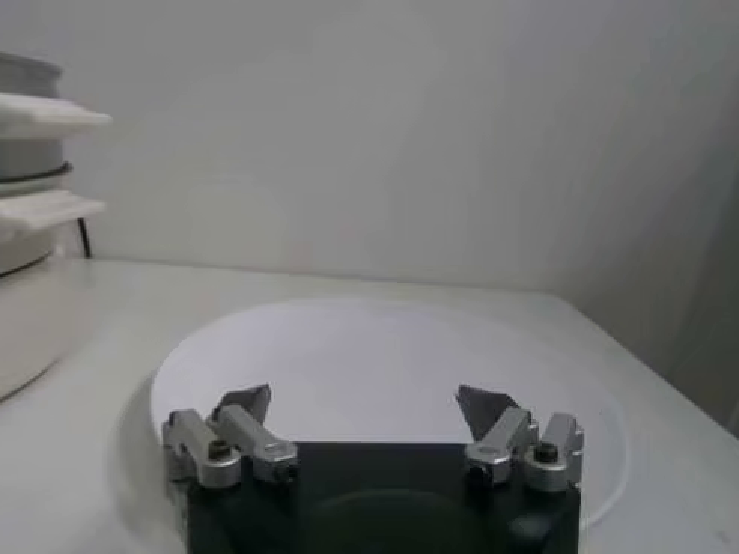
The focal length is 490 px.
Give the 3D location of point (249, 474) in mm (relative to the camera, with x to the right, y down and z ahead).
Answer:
(-35, 58, 142)

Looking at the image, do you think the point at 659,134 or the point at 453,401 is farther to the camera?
the point at 659,134

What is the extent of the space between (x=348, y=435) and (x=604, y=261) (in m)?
0.492

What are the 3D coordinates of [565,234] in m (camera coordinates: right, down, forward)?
(0.254, -0.056, 0.656)

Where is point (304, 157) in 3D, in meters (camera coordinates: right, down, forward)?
(-0.081, -0.149, 0.613)

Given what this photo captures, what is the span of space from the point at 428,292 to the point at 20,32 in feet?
1.917

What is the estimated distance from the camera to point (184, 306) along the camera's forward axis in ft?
1.685

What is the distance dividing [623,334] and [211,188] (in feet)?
1.966

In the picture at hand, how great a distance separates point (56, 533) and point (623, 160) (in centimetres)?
67.0

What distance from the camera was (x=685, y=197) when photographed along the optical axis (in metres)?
0.645

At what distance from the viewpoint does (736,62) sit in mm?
595

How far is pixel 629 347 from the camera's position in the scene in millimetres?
717

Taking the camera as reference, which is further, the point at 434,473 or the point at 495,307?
the point at 495,307

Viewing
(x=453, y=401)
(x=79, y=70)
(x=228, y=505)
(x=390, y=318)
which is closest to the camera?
(x=228, y=505)

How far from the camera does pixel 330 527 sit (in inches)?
4.78

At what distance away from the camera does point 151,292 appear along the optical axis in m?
0.543

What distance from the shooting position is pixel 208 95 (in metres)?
0.587

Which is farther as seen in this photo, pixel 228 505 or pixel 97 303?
pixel 97 303

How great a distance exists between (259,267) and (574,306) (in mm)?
433

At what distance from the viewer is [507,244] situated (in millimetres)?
658

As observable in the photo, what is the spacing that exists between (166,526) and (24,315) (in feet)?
0.597

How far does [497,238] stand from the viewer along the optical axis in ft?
2.148

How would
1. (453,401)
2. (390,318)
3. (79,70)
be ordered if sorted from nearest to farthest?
(453,401) < (390,318) < (79,70)
